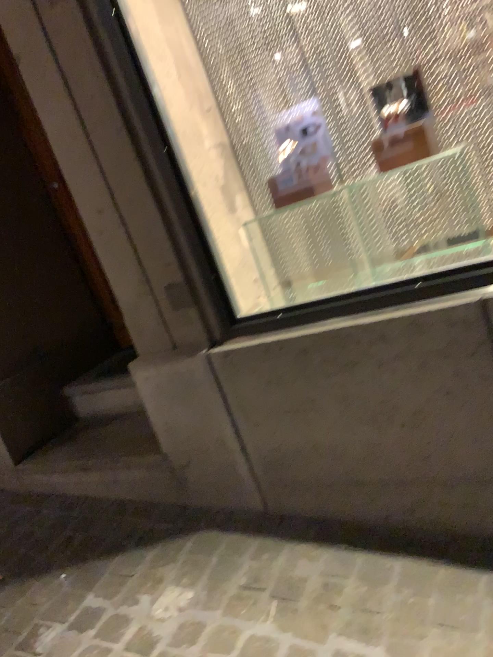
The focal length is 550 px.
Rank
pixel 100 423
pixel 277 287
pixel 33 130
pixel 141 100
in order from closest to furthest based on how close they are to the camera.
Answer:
1. pixel 141 100
2. pixel 277 287
3. pixel 100 423
4. pixel 33 130

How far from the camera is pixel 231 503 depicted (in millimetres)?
1839

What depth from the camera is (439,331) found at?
134 centimetres

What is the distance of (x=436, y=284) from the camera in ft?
4.41

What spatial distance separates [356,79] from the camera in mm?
1768

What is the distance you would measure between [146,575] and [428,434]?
914 mm

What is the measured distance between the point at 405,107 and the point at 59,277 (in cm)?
190

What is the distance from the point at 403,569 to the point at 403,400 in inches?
16.7

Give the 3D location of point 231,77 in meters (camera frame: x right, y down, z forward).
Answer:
(-0.05, -0.90, 2.02)

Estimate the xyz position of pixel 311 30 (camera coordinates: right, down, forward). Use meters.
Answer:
(0.22, -0.96, 1.81)

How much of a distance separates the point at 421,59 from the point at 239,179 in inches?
28.3

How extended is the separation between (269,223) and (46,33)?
97 cm

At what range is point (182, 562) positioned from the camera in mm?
1629

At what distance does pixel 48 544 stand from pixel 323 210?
153cm

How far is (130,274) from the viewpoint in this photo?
1.72 meters

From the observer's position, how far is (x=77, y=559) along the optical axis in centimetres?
177

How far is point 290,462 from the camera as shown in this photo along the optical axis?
170 cm

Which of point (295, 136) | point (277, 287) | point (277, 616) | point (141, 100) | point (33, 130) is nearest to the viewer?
point (277, 616)

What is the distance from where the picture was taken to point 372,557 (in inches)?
57.0

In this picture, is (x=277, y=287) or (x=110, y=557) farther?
(x=277, y=287)

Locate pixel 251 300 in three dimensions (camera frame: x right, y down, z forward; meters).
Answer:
(0.02, -0.07, 1.79)

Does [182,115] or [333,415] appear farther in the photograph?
[182,115]
